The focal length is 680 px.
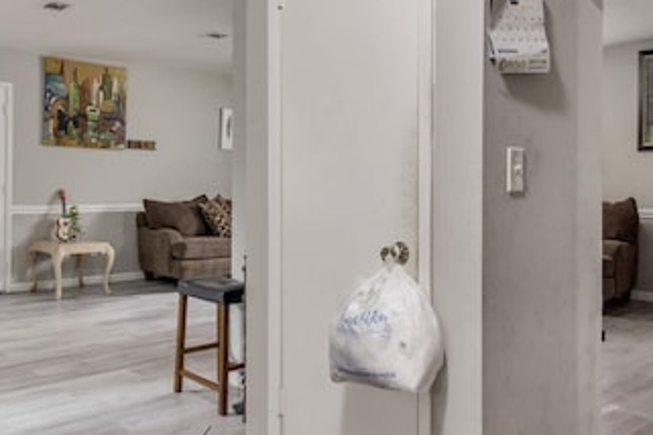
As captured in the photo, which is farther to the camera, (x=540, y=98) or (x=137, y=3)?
(x=137, y=3)

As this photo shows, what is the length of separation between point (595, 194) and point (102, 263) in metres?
5.91

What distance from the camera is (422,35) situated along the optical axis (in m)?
1.91

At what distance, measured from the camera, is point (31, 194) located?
260 inches

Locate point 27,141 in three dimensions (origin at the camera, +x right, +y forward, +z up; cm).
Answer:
(-295, 655, 75)

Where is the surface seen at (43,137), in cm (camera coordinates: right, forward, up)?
(-284, 667, 81)

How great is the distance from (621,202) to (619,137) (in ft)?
2.21

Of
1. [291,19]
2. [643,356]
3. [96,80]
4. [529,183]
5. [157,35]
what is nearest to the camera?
[529,183]

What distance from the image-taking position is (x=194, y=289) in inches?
132

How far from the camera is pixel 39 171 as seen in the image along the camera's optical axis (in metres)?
6.66

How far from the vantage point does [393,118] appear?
2.01m

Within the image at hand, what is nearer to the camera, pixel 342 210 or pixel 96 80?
pixel 342 210

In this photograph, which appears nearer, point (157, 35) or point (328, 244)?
point (328, 244)

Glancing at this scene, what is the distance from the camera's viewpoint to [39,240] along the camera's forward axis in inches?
261

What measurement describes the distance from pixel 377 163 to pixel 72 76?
18.5 feet

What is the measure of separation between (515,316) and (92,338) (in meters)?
3.56

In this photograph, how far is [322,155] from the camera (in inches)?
88.1

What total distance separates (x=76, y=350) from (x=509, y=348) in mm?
3273

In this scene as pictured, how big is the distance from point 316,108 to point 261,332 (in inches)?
33.4

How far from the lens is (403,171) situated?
6.53ft

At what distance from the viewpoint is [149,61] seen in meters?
7.32

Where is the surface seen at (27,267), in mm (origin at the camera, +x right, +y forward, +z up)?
(-2983, 6634, -496)

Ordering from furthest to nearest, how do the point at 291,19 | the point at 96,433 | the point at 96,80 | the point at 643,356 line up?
the point at 96,80
the point at 643,356
the point at 96,433
the point at 291,19
